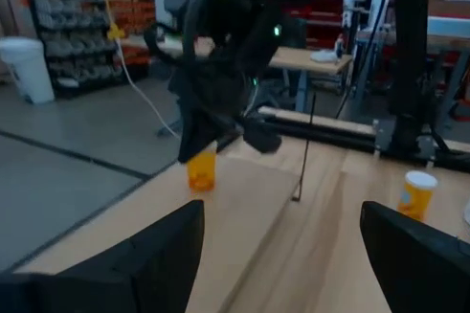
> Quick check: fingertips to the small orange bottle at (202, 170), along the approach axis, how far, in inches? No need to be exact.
approximately 12 in
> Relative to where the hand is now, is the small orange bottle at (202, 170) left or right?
left
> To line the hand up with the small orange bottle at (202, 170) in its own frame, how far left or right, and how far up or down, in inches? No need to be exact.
left by 4 in; down by 4 in
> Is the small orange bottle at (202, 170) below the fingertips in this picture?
no
